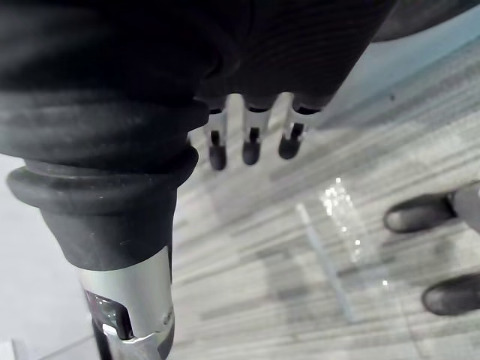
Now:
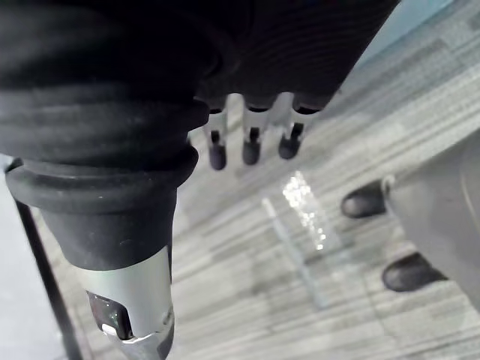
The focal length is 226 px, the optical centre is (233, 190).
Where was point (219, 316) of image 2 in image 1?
[242, 317]
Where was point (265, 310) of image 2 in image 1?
[291, 317]
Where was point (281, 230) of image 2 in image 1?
[314, 238]
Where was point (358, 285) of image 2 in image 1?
[393, 303]
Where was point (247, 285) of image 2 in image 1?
[273, 290]
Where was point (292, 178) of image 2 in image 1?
[332, 186]
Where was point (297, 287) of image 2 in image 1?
[327, 298]
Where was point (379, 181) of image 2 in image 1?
[430, 195]
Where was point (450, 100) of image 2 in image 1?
out of view
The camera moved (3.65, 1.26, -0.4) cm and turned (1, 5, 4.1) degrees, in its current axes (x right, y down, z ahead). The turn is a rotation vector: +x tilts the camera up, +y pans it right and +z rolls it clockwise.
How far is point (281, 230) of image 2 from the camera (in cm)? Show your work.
Match in image 1: (314, 238)
Lens distortion: small
Without the rotation = (314, 238) rotated by (-1, -5, -4.1) degrees = (296, 236)
Disparity in x = 296 - 281 = 15 px
Pixels from centre = 296 - 233 = 63 px
Depth = (focal length · move right - pixels from centre · move ahead) / disparity = (226 · 3.65 - 63 · (-0.4)) / 15 = (824.9 - (-25.2)) / 15 = 850.1 / 15 = 56.7 cm
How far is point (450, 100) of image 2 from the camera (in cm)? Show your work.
Match in image 1: out of view, so can't triangulate
Depth by eye ≈ 44.3 cm
